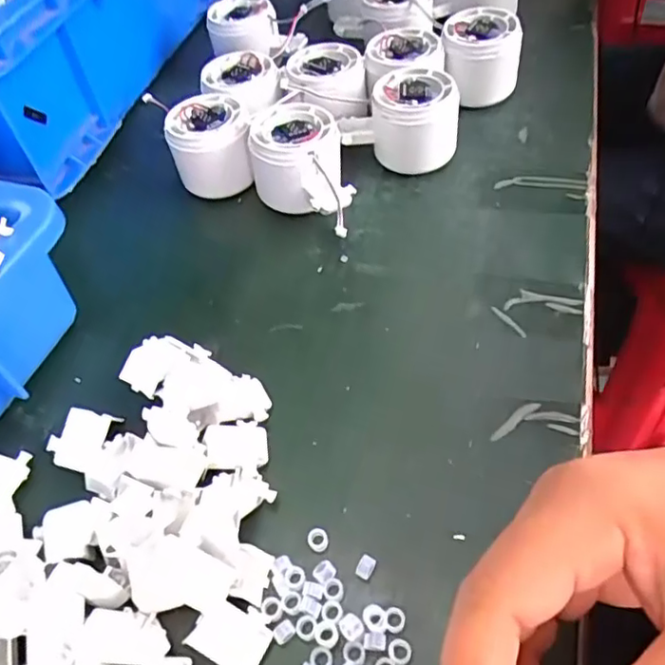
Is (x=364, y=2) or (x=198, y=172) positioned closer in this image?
(x=198, y=172)

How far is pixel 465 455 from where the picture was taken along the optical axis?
0.935 ft

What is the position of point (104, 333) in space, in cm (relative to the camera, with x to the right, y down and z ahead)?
(-13.7, 0.1, 36.1)

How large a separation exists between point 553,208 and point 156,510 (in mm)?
299

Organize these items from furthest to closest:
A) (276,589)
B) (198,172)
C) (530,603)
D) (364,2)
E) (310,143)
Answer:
(364,2)
(198,172)
(310,143)
(276,589)
(530,603)

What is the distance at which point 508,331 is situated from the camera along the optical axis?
0.327 metres

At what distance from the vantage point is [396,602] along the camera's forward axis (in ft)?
0.805

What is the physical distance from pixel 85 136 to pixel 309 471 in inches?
12.64

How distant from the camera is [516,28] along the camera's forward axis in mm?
426

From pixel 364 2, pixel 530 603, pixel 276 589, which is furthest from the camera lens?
pixel 364 2

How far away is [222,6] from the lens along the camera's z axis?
506 mm

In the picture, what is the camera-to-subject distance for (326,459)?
11.49 inches

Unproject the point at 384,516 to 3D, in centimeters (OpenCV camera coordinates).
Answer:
(2.3, 8.3, 27.1)

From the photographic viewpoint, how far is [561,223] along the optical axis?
373 mm

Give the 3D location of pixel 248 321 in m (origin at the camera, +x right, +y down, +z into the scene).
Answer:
(-0.049, -0.006, 0.352)

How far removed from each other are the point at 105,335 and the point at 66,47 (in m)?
0.215

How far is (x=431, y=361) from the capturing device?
12.69 inches

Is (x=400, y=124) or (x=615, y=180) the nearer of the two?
(x=400, y=124)

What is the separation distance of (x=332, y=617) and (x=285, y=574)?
27mm

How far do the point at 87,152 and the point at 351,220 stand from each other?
215mm

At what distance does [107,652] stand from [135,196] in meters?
0.306

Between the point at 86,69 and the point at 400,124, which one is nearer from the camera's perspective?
the point at 400,124

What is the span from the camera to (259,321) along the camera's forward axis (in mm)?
351
